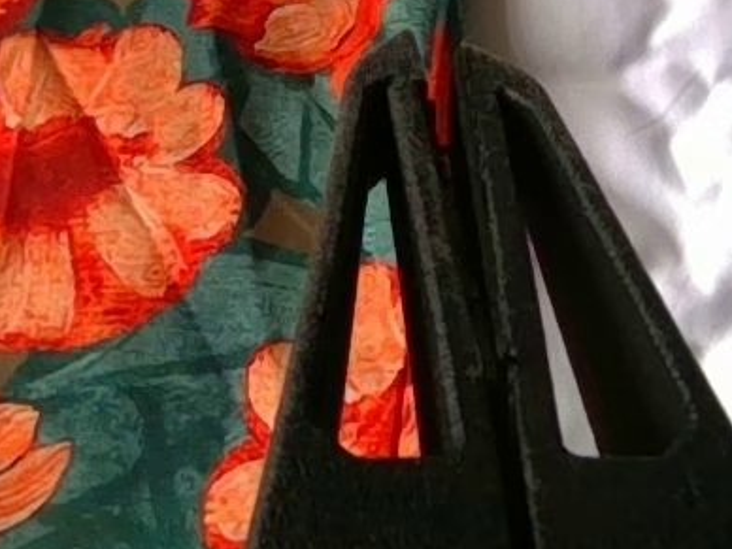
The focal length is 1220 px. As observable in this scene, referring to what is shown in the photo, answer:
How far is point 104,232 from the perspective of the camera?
315 millimetres

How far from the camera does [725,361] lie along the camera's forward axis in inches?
11.97

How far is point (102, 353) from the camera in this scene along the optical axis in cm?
30.3

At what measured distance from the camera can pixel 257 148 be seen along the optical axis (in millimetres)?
325

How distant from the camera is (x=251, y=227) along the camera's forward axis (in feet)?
1.030

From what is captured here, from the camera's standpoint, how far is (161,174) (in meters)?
0.321

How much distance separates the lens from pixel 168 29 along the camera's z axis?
1.123 ft

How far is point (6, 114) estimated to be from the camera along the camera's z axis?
1.090 feet

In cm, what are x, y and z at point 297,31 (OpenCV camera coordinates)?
(-2.0, -7.1, 34.4)

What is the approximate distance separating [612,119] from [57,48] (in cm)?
15.8

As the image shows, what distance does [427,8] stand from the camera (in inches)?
13.20

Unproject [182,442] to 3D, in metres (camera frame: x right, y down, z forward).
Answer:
(-0.043, 0.038, 0.291)

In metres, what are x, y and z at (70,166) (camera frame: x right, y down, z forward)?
(-0.079, -0.030, 0.325)
